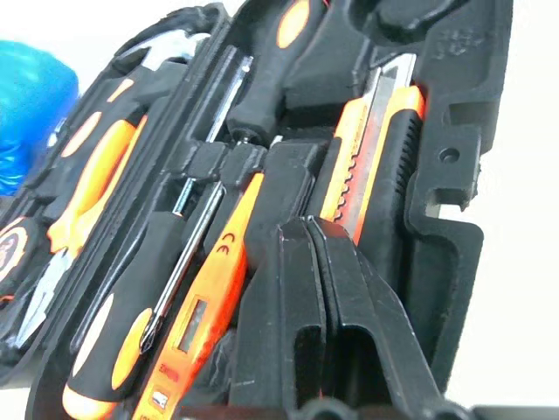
- How far back is the slim orange screwdriver near (x=214, y=293) relative to the spot at pixel (x=337, y=388), as seen by the camera (cm)? Round it. Use a full sentence.
- The depth gap between the spot at pixel (x=337, y=388) and the farther slim orange screwdriver near (x=214, y=293) is 5 centimetres.
- Taking the utility knife near (x=376, y=148) as the reference, how far behind it is the spot at pixel (x=145, y=64) in depth (cm)? Round it. Use a full sentence.
- Behind the utility knife near (x=376, y=148), at a greater camera distance, sits the spot at pixel (x=145, y=64), by 13 centimetres.
- how much farther is the spot at pixel (x=202, y=193) compared to the spot at pixel (x=226, y=308)
[cm] Round it. Use a full sentence.
- The additional distance from the camera to the spot at pixel (x=202, y=193), beyond the spot at pixel (x=226, y=308), is 4 centimetres.
- hey which is further back, the spot at pixel (x=430, y=26) or the spot at pixel (x=371, y=199)
Use a full sentence.
- Checking the spot at pixel (x=430, y=26) against the spot at pixel (x=371, y=199), the farther from the camera turns out to be the spot at pixel (x=430, y=26).
